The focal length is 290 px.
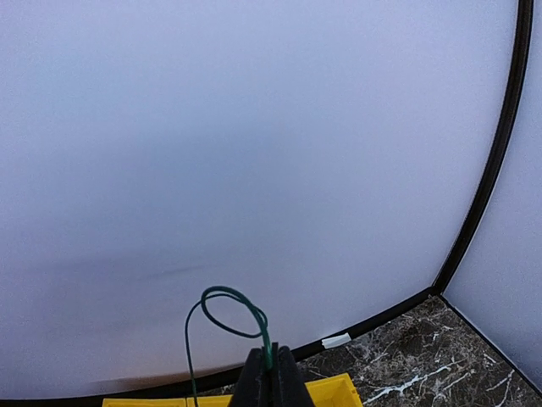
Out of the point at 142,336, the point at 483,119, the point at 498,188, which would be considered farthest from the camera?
the point at 498,188

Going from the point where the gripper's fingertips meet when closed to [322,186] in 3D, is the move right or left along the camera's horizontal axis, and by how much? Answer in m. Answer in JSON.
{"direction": "right", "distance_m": 0.069}

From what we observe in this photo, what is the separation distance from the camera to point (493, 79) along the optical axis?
1.349 ft

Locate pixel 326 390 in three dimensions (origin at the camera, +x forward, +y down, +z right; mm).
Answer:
(380, 286, 97)

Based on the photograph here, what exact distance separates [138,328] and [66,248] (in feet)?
0.504

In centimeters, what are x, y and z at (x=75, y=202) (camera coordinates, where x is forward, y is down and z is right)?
(23.6, -0.2, -17.8)

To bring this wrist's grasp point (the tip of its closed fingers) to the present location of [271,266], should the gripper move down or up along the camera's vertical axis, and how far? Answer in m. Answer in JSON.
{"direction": "down", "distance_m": 0.028}

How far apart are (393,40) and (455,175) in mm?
325

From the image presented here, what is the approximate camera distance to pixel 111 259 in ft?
0.915

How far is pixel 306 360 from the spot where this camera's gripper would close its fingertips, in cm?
45.9

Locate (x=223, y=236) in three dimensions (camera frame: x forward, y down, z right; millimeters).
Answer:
(324, 35, -46)

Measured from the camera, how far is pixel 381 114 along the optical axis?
0.335 m

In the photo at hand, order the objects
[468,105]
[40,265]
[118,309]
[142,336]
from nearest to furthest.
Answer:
[40,265] → [118,309] → [142,336] → [468,105]

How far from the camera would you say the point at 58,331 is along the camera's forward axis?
0.288 meters

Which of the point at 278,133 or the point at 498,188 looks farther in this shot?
the point at 498,188

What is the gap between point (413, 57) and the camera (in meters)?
0.313

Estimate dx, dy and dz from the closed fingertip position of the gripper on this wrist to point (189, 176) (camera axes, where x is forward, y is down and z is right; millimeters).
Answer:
(183, -81, -75)

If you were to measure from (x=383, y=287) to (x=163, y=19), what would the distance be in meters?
0.586

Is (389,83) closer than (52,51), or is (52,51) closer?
(52,51)

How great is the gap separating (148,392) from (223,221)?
35.0cm

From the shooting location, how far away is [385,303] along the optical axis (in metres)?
0.602

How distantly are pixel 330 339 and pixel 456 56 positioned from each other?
567 millimetres

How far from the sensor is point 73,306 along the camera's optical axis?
0.928 ft

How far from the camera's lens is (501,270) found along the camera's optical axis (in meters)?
0.524

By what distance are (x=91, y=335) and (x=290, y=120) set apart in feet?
1.193

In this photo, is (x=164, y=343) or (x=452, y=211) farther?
(x=452, y=211)

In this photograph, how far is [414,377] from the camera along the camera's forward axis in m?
0.437
